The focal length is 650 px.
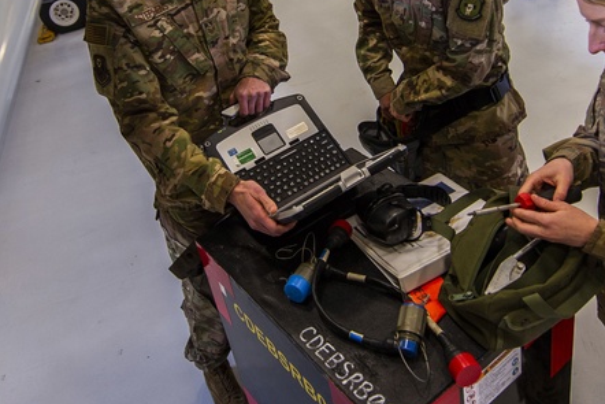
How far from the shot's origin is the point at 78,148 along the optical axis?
3.79 meters

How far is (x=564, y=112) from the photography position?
325 cm

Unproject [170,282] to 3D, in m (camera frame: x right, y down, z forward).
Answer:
(-0.53, 0.32, 2.79)

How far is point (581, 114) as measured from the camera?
3218 mm

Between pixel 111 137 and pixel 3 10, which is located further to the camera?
pixel 111 137

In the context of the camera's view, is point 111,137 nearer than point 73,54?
Yes

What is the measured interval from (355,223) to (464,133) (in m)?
0.85

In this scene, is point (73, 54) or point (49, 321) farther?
point (73, 54)

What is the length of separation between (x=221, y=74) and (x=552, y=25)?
2.94m

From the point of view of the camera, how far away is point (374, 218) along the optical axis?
1.34 m

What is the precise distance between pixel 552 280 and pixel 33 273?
2.43m

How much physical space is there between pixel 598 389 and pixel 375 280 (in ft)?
4.03

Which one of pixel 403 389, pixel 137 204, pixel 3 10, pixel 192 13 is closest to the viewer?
pixel 3 10

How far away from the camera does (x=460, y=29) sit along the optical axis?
1.81 meters

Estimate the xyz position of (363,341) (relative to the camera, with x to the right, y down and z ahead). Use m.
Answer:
(0.11, 0.24, 1.19)

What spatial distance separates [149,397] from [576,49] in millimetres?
3014

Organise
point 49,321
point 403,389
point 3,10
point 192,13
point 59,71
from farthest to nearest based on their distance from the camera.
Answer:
point 59,71
point 49,321
point 192,13
point 403,389
point 3,10

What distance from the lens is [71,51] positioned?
191 inches

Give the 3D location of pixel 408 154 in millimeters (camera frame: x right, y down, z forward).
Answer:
(383, -176, 2309)

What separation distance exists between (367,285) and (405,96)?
2.89 feet

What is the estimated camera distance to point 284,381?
4.88 ft

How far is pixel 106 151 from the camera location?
372cm

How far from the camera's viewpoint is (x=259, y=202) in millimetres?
1449
